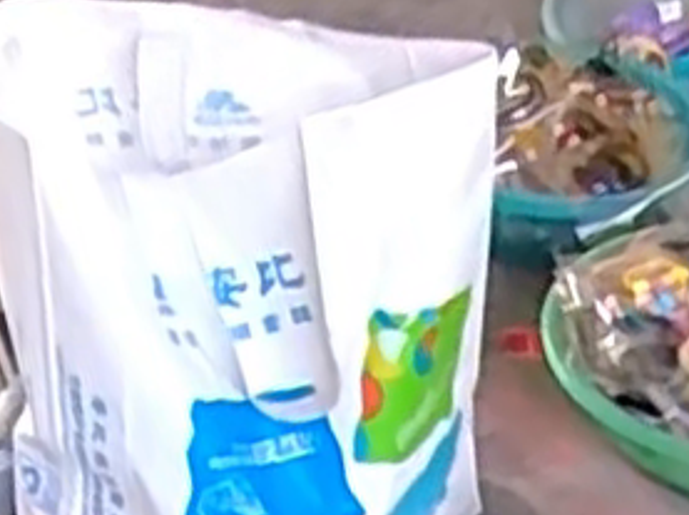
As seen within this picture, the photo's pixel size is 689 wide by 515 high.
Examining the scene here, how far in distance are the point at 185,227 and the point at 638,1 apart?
27.93 inches

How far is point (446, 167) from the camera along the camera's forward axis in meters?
0.717

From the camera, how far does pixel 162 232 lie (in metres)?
0.756

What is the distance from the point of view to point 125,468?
74.2cm

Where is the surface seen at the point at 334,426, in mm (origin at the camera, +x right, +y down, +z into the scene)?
(-5, 78, 740)

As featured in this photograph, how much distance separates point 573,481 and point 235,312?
1.001 feet

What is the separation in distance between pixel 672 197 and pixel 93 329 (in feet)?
1.464

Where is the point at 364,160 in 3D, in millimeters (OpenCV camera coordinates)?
(9, -43, 722)

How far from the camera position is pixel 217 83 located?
0.798 metres

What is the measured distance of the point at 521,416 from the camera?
1.010 m

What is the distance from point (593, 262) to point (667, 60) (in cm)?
34.6

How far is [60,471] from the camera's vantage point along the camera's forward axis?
0.786 m

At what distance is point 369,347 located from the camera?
73.2 cm

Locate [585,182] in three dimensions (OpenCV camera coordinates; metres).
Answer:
(0.165, -0.051, 1.104)

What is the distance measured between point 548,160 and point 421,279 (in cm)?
39.6

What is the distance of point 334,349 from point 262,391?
0.055 meters

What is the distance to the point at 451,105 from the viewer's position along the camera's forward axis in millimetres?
710

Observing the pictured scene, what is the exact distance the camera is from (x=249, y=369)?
0.773 metres
